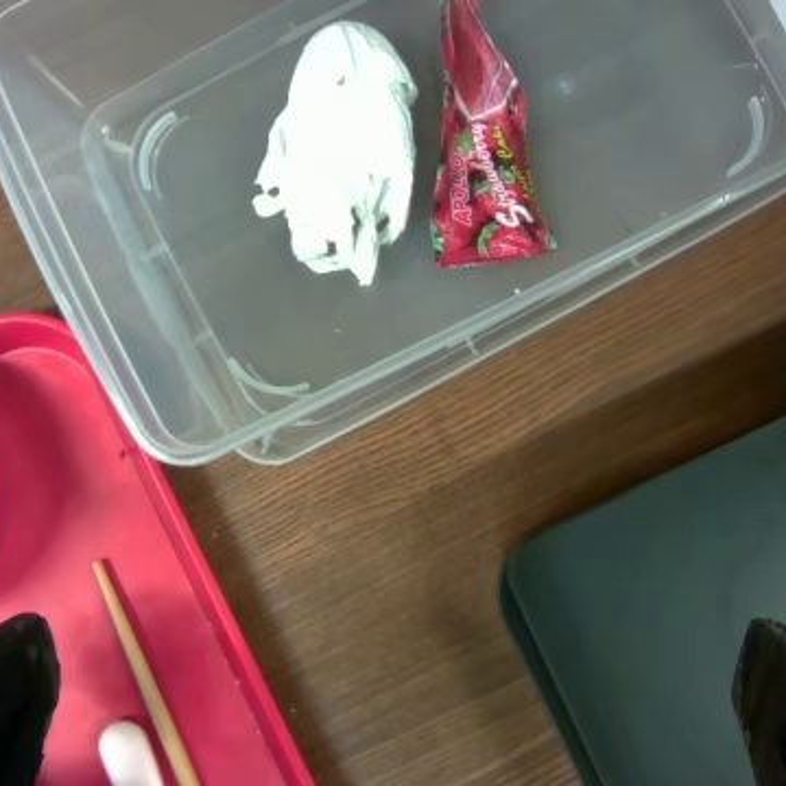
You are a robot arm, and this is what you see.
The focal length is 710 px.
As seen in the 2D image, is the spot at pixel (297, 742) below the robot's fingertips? Yes.
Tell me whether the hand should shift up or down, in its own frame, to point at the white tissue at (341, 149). Up.
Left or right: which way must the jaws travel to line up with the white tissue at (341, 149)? Left.
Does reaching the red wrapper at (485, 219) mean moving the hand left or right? Right.
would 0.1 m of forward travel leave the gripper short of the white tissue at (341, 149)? Yes.
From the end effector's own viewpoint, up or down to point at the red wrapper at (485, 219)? Up.
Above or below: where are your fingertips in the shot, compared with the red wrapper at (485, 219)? Below.
